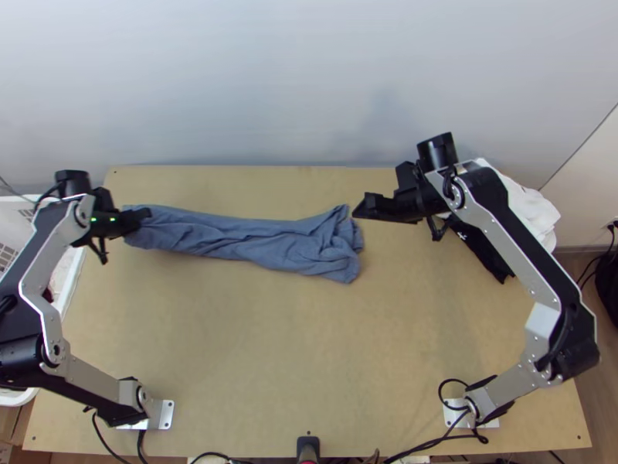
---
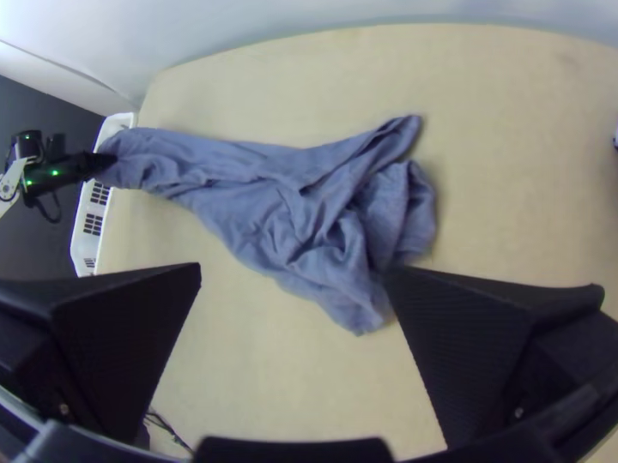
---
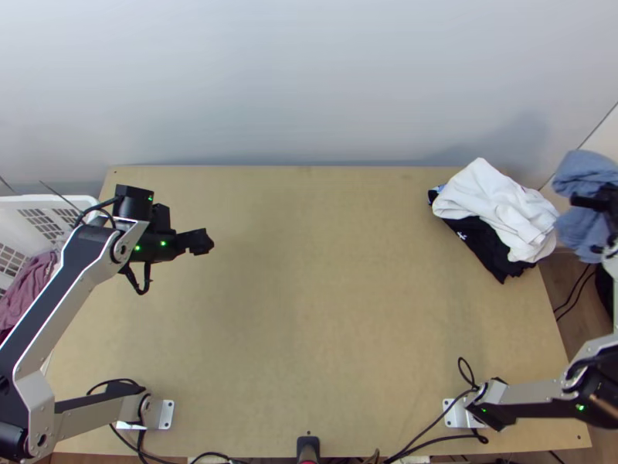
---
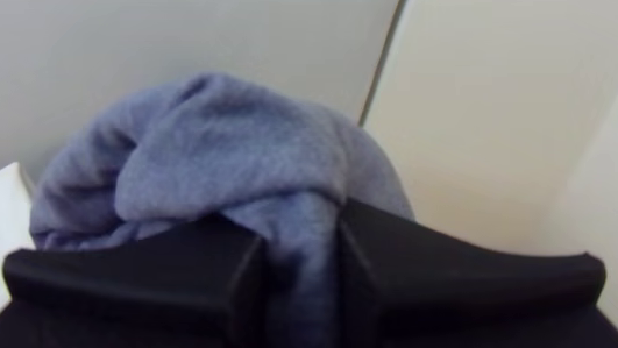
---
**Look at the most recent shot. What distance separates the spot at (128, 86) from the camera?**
roughly 40.7 centimetres

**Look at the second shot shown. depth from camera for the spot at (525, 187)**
roughly 23.0 centimetres

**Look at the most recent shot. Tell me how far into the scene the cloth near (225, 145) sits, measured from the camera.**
roughly 7.8 centimetres

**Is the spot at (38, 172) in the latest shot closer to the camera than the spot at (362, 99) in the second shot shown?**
no

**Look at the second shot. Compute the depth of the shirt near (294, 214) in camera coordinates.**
roughly 32.3 centimetres

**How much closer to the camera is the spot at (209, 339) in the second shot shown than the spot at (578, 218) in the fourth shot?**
53.2 centimetres

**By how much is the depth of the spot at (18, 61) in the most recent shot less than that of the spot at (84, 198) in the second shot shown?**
54.1 centimetres

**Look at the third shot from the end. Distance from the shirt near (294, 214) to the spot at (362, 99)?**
roughly 16.3 centimetres

